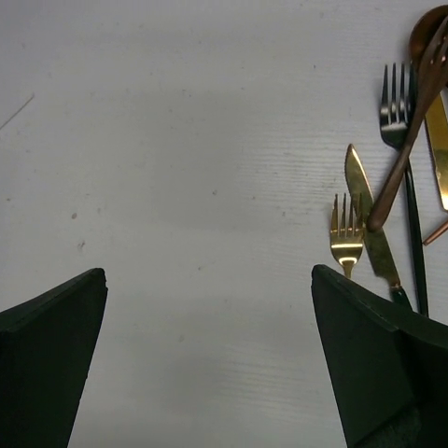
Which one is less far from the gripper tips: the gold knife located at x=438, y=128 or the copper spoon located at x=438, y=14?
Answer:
The gold knife.
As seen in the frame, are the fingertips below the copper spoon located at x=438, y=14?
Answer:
Yes.
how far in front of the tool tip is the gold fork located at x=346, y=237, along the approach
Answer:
3.7 inches.
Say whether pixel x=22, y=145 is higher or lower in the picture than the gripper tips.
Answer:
Higher.
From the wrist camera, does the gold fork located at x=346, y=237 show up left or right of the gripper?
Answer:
Right.
